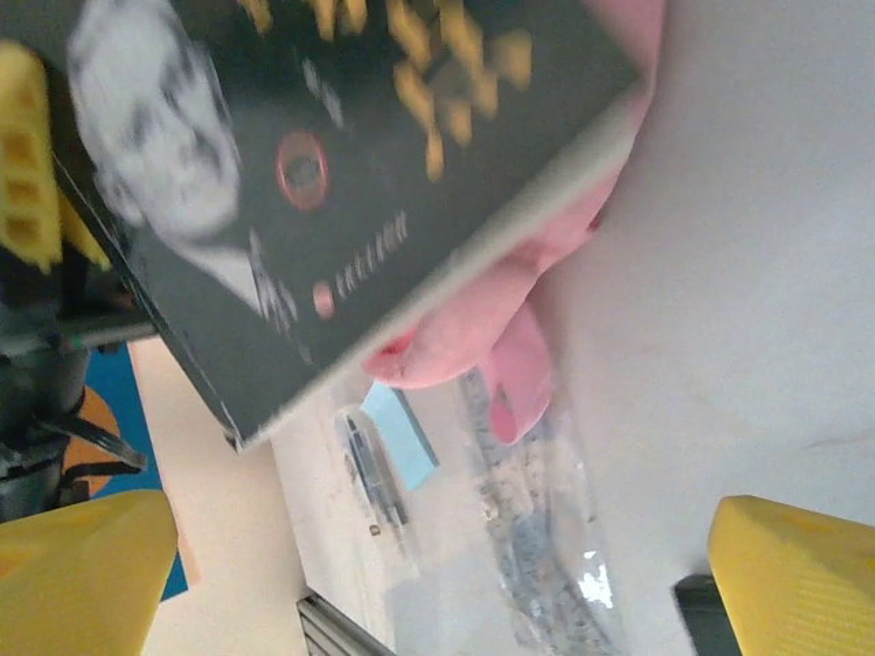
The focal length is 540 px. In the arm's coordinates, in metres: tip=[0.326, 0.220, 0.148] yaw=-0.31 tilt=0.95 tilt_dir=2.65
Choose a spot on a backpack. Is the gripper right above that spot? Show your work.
Backpack: at (527, 369)
Going straight down, the gripper lands at: (783, 359)
Error right in the image ≈ -0.101 m
Error up in the image ≈ -0.035 m
Image right, in the arm's axes = (cos(yaw), sin(yaw)) = (cos(-0.31), sin(-0.31)) = (0.952, -0.305)
Image up, in the arm's axes = (-sin(yaw), cos(yaw)) = (0.305, 0.952)
Move = error right * image right + error up * image up = -0.101 * (0.952, -0.305) + (-0.035) * (0.305, 0.952) = (-0.107, -0.003) m
New position = tip + move = (0.326, 0.220) + (-0.107, -0.003) = (0.219, 0.217) m
Distance to move = sqrt((-0.107)^2 + (-0.003)^2) = 0.107 m
Lined up (within 0.02 m)? 0.107 >= 0.02, so no
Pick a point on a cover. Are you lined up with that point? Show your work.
Cover: at (342, 178)
Going straight down, the gripper lands at: (783, 359)
Error right in the image ≈ -0.056 m
Error up in the image ≈ 0.056 m
Image right, in the arm's axes = (cos(yaw), sin(yaw)) = (cos(-0.31), sin(-0.31)) = (0.952, -0.305)
Image up, in the arm's axes = (-sin(yaw), cos(yaw)) = (0.305, 0.952)
Move = error right * image right + error up * image up = -0.056 * (0.952, -0.305) + 0.056 * (0.305, 0.952) = (-0.036, 0.070) m
New position = tip + move = (0.326, 0.220) + (-0.036, 0.070) = (0.290, 0.290) m
Distance to move = sqrt((-0.036)^2 + 0.070^2) = 0.079 m
Lined up (within 0.02 m)? 0.079 >= 0.02, so no
